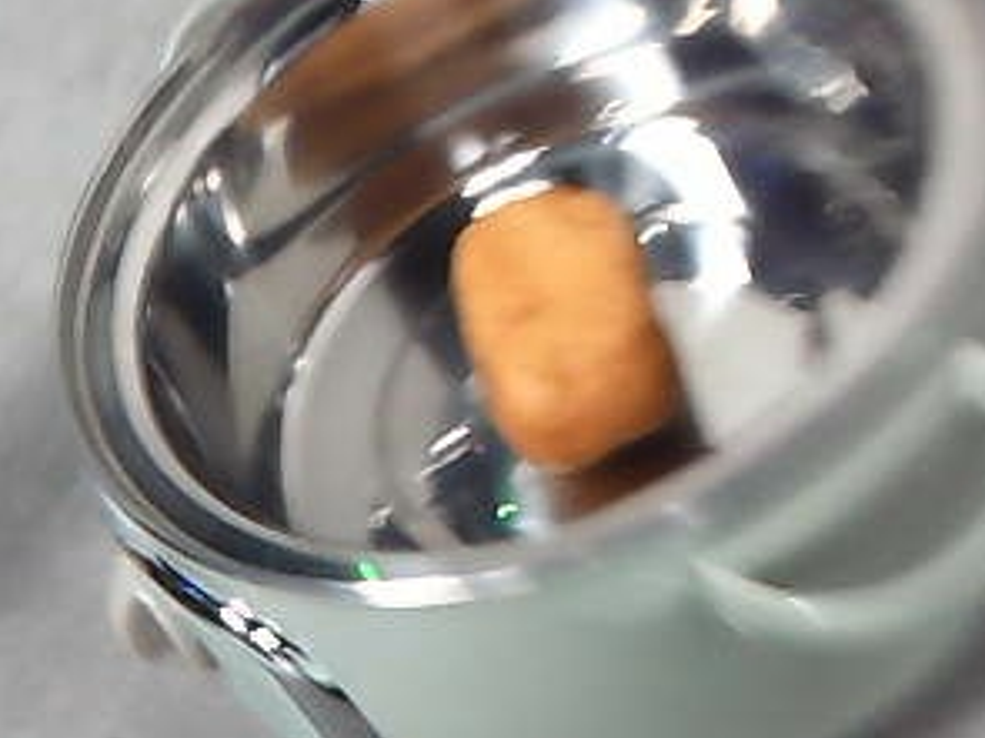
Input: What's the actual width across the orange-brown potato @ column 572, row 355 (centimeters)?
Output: 5 centimeters.
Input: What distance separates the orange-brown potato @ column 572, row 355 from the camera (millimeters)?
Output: 371 millimeters.
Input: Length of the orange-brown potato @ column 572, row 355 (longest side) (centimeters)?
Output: 7 centimeters.
